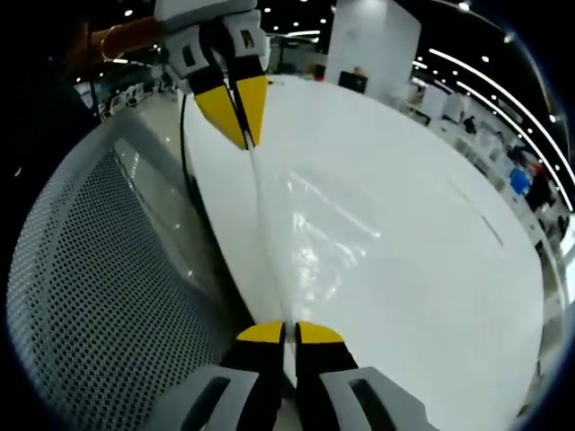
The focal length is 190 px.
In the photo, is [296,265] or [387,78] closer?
[296,265]

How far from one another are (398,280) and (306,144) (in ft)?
1.01

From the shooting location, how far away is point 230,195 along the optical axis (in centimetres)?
25.1

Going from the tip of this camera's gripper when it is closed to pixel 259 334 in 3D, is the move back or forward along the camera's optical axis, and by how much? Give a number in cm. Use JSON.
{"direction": "back", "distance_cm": 4.4}

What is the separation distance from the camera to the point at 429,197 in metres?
0.31

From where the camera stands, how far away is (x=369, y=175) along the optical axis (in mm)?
321

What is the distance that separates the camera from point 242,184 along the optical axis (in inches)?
10.56

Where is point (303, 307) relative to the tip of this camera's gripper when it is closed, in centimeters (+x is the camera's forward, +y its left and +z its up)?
(4.0, -0.3, -1.9)

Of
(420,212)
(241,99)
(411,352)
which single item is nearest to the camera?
(241,99)

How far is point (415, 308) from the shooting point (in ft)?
0.56

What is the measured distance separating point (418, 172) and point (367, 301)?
0.37m

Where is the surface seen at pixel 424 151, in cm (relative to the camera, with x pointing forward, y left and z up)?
(49.1, -46.9, 26.5)

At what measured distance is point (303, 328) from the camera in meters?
0.09

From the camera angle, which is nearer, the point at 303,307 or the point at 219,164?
the point at 303,307

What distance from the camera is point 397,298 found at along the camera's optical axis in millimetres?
178

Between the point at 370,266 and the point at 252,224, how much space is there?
0.15 m

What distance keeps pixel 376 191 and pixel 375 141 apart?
24.8cm

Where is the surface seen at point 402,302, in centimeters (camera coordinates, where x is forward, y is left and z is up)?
(17.5, -12.8, -8.3)

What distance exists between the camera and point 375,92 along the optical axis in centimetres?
182.5

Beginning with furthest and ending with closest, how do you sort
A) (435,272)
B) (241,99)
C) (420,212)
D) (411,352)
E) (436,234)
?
(420,212) → (436,234) → (435,272) → (411,352) → (241,99)

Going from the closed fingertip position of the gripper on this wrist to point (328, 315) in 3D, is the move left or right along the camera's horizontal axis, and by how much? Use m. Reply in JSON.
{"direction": "right", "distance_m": 0.027}

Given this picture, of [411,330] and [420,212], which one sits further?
[420,212]

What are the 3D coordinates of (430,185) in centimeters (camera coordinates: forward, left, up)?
(34.4, -33.3, 10.0)

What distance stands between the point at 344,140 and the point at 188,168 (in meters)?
0.35

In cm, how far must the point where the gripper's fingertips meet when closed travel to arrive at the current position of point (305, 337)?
4.4

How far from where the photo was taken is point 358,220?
0.806 ft

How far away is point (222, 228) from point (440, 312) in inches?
11.57
